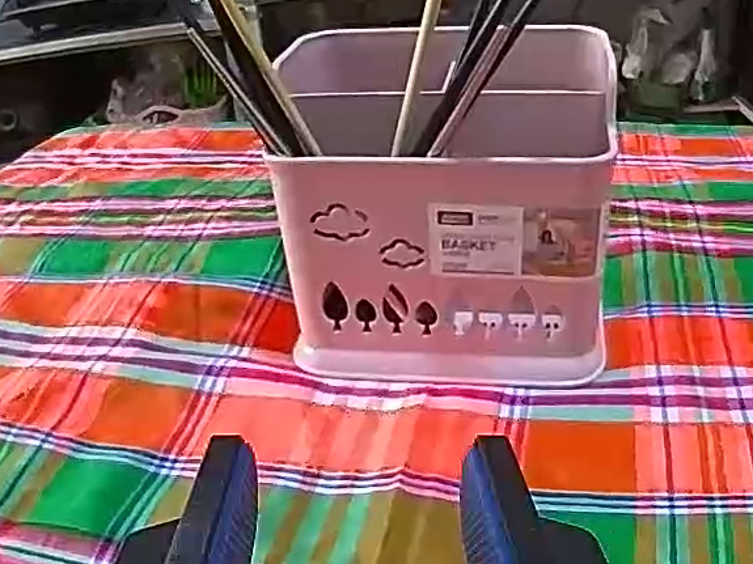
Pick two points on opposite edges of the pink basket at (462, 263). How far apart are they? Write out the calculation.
True size ≈ 13.9 cm
Opposite edges: (276, 206), (606, 206)
Size in pixels = 606 - 276 = 330 px
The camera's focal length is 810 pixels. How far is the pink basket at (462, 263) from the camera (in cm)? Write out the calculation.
Distance = focal length * true size / size in pixels = 810 * 13.9 / 330 = 34.1 cm
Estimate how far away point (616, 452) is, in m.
0.31
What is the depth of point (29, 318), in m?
0.44
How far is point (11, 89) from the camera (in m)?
1.59
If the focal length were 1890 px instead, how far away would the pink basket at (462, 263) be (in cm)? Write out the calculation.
Distance = focal length * true size / size in pixels = 1890 * 13.9 / 330 = 79.6 cm
